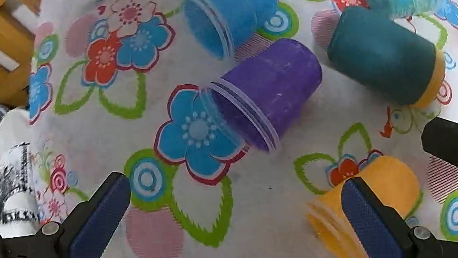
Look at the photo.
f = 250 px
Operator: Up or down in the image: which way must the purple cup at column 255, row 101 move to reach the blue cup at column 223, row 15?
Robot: up
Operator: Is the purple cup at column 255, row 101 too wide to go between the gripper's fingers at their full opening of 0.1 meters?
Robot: no
